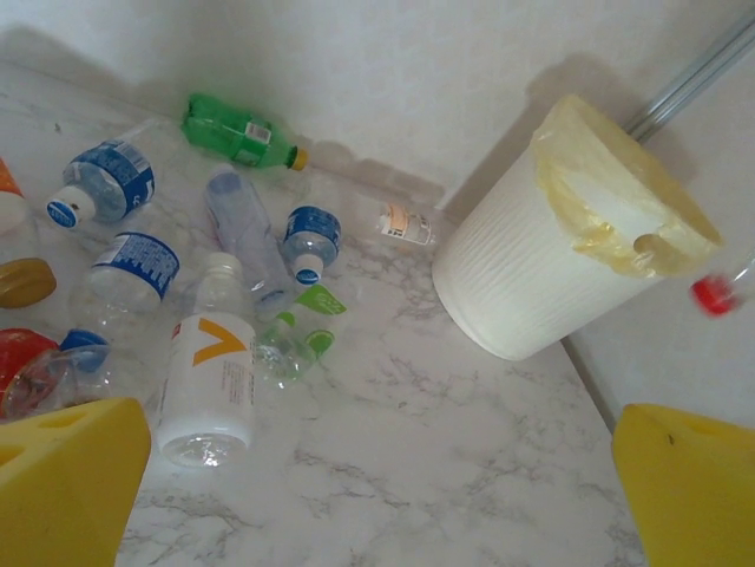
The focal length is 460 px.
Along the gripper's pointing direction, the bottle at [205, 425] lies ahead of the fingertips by 15.1 cm.
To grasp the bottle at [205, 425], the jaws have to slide left.
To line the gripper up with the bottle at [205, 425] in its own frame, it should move 11.8 cm left and 16.4 cm down.
